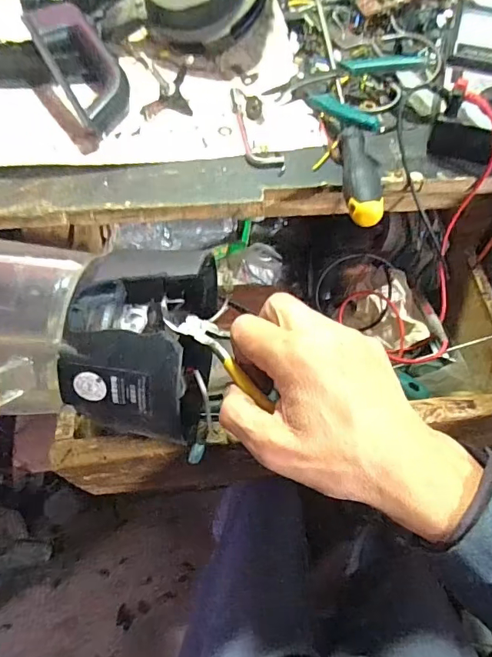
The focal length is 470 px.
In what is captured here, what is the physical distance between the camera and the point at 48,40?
0.440 m

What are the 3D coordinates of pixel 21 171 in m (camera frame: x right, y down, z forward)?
(-0.188, -0.131, 0.395)

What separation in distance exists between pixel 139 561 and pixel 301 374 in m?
0.880

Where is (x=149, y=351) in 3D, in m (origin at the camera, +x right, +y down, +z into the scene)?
(-0.057, 0.013, 0.276)

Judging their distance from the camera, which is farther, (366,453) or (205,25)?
(205,25)

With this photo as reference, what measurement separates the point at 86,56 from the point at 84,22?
1.17 inches

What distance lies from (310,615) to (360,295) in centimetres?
35.9

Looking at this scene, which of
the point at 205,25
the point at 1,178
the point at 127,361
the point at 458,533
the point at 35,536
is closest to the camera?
the point at 458,533

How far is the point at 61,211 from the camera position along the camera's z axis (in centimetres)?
37.3

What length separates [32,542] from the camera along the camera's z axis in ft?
3.059

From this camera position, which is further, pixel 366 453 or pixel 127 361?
pixel 127 361

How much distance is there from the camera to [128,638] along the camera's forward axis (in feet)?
2.985

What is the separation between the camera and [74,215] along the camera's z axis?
0.377m

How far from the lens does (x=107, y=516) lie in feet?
3.219

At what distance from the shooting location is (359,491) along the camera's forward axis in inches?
9.53

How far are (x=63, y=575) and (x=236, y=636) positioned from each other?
592 millimetres

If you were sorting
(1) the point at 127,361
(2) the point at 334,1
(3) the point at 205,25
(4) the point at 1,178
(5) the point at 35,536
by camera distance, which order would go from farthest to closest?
(5) the point at 35,536 → (2) the point at 334,1 → (3) the point at 205,25 → (4) the point at 1,178 → (1) the point at 127,361

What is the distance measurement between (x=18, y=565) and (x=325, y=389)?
0.926 meters

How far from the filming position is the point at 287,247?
0.556m

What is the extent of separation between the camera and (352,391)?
0.247m

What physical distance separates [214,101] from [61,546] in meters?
0.891

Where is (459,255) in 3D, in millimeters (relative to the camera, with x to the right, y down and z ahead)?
(217, -74, 478)

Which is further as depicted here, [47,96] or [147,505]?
[147,505]
